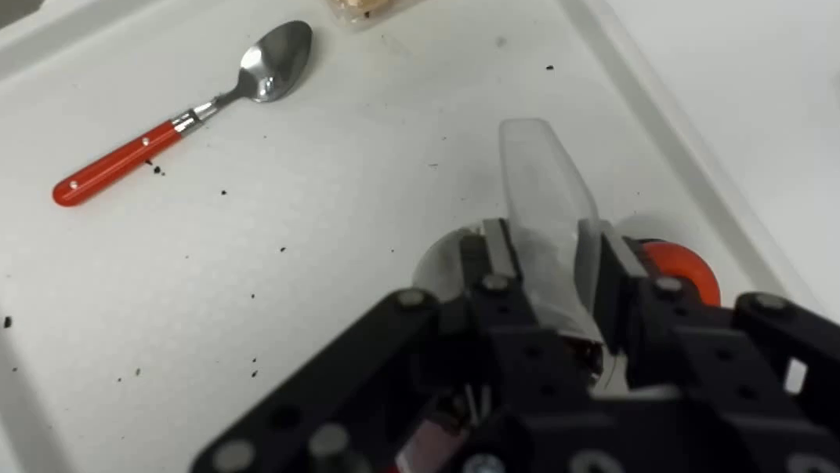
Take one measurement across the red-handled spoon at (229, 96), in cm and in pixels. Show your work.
Physical span ≈ 18.3 cm
Opposite edges: (79, 205), (313, 37)
Apparent span = √((313 − 79)² + (205 − 37)²) = 288 px
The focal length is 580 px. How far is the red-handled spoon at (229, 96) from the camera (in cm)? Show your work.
Distance = focal length × physical span / apparent span = 580 × 18.3 / 288 = 36.9 cm
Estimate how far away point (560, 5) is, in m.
0.396
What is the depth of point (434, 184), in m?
0.372
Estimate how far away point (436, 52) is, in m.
0.388
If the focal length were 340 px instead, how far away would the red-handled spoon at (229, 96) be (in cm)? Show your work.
Distance = focal length × physical span / apparent span = 340 × 18.3 / 288 = 21.6 cm
